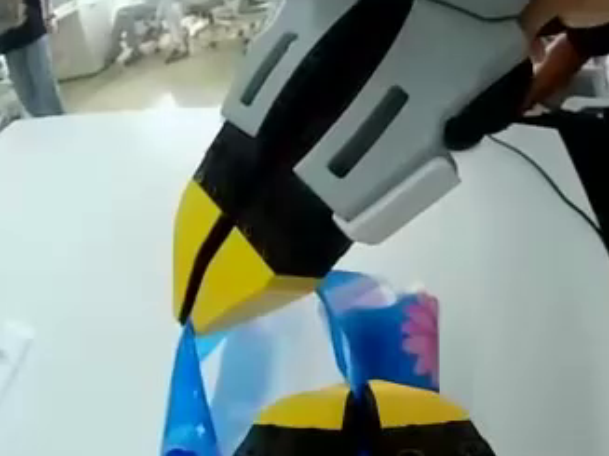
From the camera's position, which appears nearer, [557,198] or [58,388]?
[58,388]

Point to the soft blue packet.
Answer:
(295,354)

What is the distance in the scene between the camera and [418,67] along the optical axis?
0.085 m

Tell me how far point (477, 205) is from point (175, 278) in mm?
348

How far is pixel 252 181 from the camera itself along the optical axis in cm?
11.1

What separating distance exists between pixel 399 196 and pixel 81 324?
36.1 centimetres

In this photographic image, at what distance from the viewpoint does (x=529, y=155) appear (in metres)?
0.440

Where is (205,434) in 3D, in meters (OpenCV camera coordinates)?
(-0.034, 0.066, 0.112)

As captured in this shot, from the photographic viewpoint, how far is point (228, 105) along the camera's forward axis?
0.122 metres

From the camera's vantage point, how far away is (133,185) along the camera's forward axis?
48.8 centimetres

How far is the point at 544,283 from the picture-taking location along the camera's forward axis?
0.305 meters

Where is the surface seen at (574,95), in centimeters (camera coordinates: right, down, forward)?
(74.5, -37.0, 86.4)

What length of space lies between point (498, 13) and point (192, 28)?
3917mm

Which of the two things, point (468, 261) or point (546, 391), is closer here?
point (546, 391)

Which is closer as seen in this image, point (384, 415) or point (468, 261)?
point (384, 415)

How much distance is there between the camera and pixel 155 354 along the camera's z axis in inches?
12.06

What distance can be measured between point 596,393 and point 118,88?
3541 mm

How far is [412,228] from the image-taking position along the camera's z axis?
37.7cm
